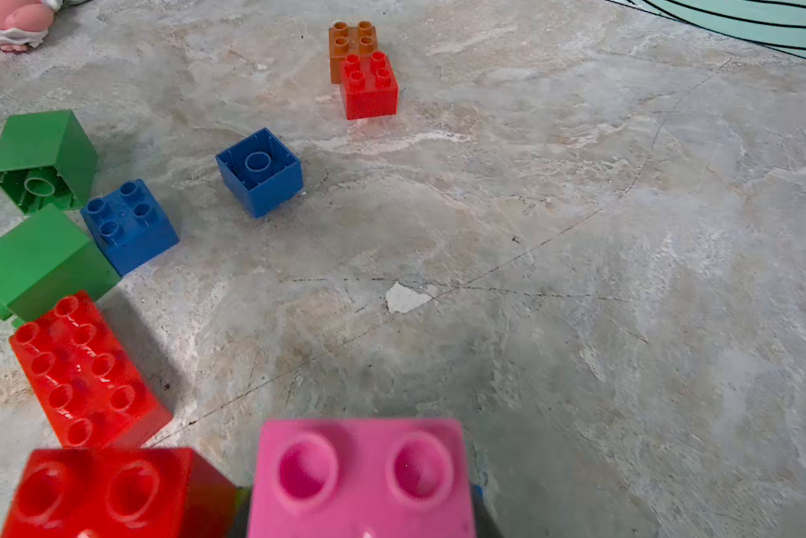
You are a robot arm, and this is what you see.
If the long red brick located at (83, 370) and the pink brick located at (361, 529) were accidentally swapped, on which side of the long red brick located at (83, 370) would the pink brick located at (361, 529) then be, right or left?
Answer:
left
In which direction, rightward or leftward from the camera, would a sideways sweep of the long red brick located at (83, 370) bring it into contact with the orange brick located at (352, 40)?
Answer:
rightward
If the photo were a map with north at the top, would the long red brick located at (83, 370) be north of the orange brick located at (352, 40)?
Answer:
no
